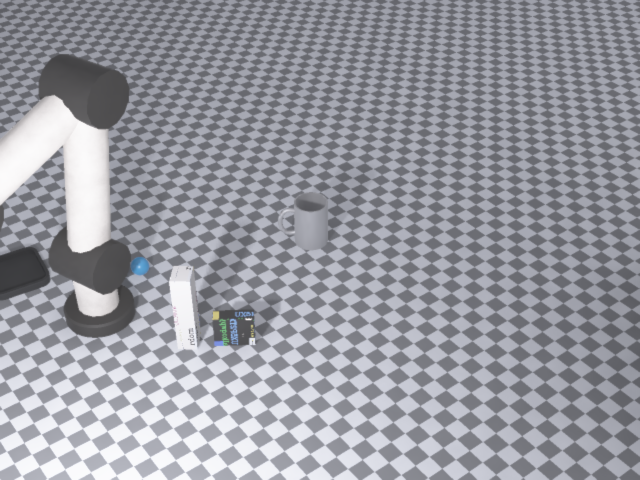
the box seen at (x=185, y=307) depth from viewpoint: 1.8m
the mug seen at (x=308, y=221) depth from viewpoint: 2.1m
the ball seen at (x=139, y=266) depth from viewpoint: 2.1m
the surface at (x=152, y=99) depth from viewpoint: 2.7m
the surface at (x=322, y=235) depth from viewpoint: 2.1m
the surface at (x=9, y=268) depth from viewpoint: 2.1m
